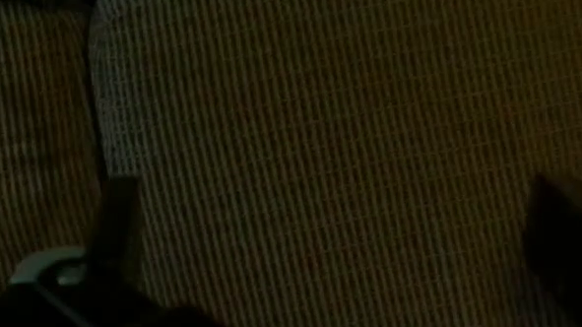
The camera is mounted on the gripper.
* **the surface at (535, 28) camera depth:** 42.7 cm
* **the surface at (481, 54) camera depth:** 42.3 cm
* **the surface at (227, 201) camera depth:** 41.3 cm
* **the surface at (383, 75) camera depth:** 41.5 cm
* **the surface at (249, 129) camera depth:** 41.2 cm
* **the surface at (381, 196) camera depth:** 42.3 cm
